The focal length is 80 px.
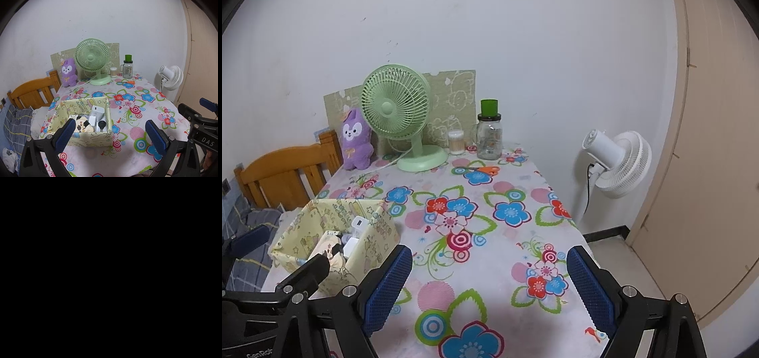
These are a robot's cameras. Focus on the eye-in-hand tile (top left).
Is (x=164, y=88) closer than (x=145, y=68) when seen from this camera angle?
No

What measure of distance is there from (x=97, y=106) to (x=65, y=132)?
0.751ft

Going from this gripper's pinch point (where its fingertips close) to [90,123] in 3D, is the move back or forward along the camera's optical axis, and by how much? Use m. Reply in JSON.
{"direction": "forward", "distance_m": 0.141}

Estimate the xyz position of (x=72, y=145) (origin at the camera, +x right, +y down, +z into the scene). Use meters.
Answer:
(-0.131, 0.174, 0.233)

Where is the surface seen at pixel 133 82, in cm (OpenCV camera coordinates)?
(17.2, -9.0, 59.0)

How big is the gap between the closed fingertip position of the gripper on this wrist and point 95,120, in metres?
0.175

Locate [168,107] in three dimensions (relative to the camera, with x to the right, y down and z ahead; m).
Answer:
(0.311, 0.066, 0.357)

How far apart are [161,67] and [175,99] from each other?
2.802 feet

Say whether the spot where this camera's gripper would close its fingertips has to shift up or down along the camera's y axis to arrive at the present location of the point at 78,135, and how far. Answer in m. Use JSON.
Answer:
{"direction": "down", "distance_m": 0.066}

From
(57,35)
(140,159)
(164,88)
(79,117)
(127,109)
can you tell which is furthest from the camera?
(164,88)

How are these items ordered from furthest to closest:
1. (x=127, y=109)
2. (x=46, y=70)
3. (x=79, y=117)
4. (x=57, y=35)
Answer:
1. (x=46, y=70)
2. (x=57, y=35)
3. (x=127, y=109)
4. (x=79, y=117)

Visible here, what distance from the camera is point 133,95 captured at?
0.471 m

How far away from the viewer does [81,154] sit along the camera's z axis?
219 millimetres

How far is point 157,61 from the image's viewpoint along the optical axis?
0.763 metres

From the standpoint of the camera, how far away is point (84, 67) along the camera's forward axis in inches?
19.74

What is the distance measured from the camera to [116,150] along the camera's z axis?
0.228 m

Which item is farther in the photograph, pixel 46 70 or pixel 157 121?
pixel 46 70

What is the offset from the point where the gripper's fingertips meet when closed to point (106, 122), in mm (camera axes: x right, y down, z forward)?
(-14, 73, 185)

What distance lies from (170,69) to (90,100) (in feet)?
2.945

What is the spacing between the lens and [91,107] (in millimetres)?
326

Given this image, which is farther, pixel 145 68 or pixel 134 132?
pixel 145 68

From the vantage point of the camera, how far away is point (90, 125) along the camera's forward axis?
0.267 m

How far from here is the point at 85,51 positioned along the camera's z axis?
418 millimetres

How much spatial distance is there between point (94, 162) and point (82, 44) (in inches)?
21.90

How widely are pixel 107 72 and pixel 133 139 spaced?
610mm

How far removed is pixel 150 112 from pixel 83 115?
0.999 ft

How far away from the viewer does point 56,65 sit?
23.23 inches
